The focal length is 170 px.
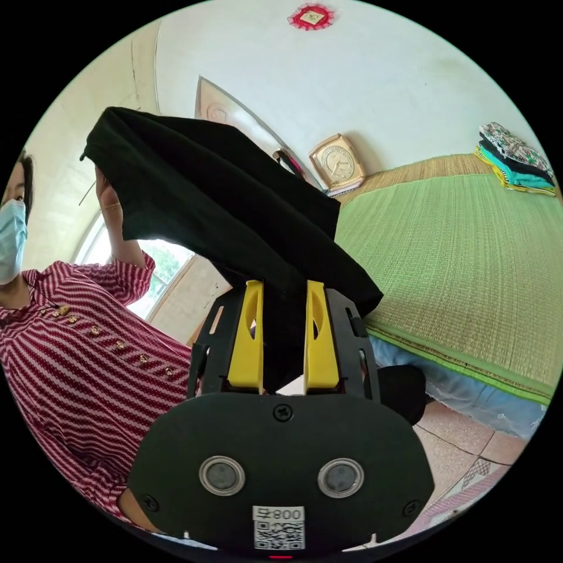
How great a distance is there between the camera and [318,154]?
3.089 ft

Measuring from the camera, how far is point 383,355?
1.159 feet

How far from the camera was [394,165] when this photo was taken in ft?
2.210

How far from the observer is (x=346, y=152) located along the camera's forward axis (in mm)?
787

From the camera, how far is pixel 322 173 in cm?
105.7

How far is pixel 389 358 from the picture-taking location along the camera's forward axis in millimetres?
338

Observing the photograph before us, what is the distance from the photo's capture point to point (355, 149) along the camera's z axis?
0.771 metres

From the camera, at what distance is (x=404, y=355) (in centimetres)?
29.0
